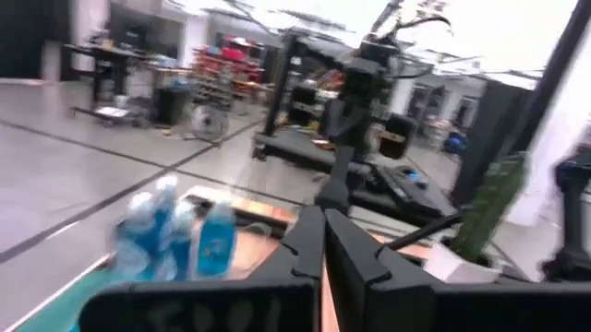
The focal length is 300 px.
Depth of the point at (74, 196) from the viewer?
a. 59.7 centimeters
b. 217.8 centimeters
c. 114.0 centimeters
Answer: b
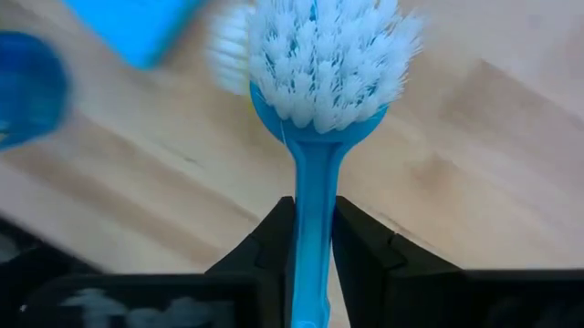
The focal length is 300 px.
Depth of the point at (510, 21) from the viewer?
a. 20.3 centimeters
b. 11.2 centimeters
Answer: b
